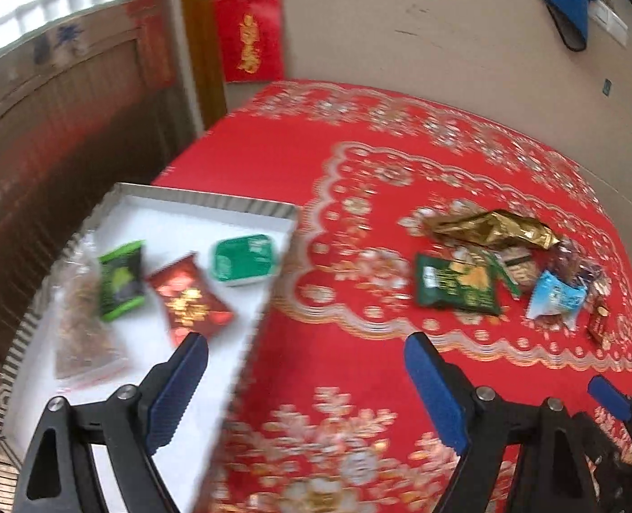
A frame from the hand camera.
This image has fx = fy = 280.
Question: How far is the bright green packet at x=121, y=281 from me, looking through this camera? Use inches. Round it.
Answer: Approximately 8 inches.

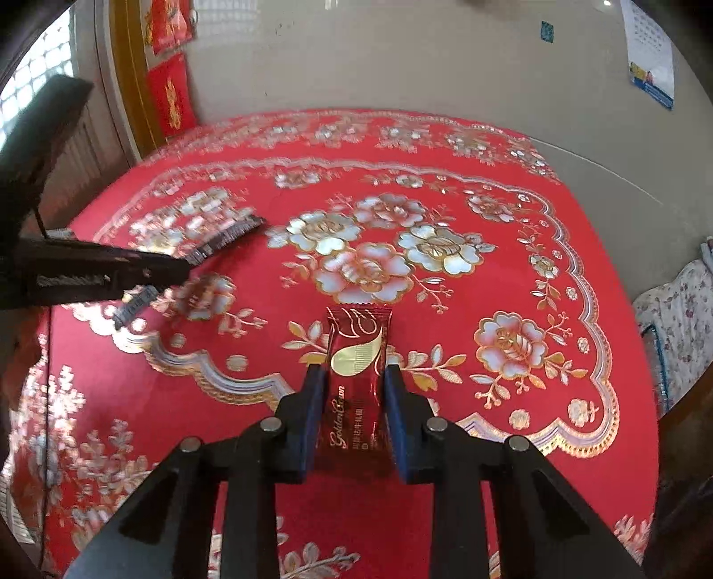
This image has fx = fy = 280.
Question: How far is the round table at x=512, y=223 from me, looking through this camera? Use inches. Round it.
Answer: Approximately 8 inches.

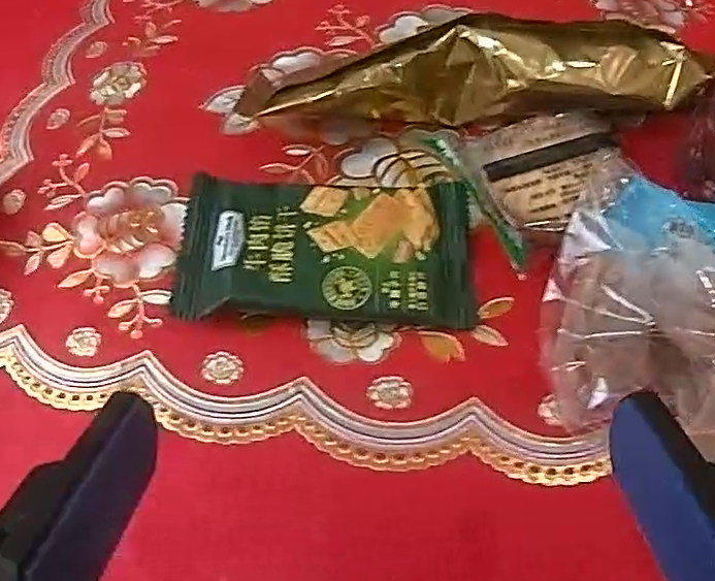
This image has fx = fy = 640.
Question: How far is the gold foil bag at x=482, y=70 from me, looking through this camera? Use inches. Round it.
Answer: Approximately 8 inches.

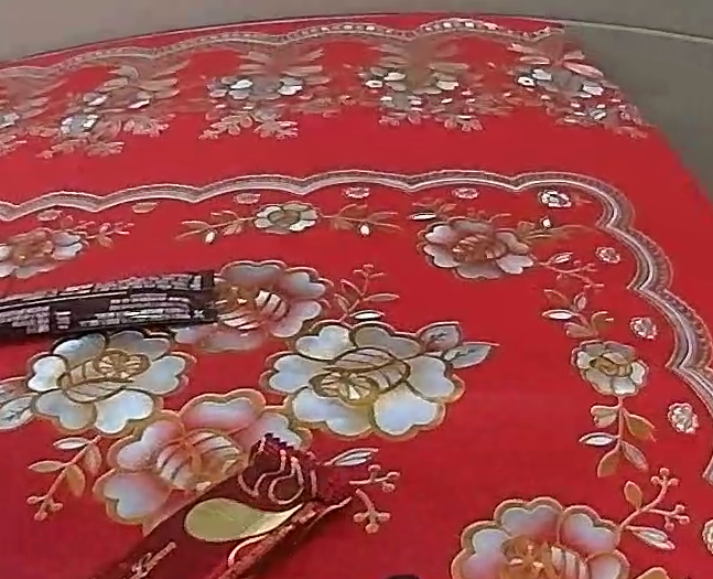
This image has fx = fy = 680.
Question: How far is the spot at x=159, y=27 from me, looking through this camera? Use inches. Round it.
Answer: Approximately 23 inches.

